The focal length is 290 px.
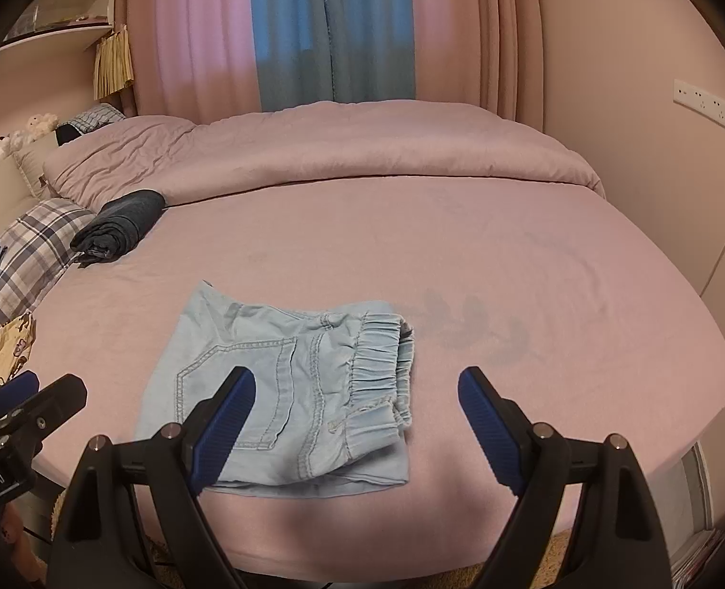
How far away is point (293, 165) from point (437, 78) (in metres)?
1.026

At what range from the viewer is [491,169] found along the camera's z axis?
23.50 inches

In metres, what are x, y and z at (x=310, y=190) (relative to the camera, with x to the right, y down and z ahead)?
(-0.110, -0.222, 0.590)

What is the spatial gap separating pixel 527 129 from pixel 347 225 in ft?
2.621

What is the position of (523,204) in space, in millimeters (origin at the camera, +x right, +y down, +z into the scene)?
(321, -178, 499)

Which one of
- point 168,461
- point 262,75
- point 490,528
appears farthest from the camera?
point 262,75

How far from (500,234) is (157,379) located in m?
0.484

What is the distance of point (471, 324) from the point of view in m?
0.287

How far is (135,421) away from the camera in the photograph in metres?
0.211

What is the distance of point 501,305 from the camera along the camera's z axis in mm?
304

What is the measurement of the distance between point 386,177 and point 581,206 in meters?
0.462

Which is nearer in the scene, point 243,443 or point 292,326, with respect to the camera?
point 243,443

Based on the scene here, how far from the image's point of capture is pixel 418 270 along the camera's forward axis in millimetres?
363

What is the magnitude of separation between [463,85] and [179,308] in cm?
148.5

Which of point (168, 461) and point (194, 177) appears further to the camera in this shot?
point (194, 177)

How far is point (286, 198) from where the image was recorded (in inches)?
22.52

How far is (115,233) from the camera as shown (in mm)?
444

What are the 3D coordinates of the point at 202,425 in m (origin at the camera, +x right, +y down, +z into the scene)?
(-0.047, 0.039, 0.071)

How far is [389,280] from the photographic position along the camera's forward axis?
1.152 ft

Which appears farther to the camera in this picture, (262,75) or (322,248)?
(262,75)

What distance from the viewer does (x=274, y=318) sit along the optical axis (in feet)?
0.870

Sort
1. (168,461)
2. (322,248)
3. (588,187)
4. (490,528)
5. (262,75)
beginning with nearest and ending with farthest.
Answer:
(168,461) < (490,528) < (322,248) < (588,187) < (262,75)

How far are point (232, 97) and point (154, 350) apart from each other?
1.391 metres
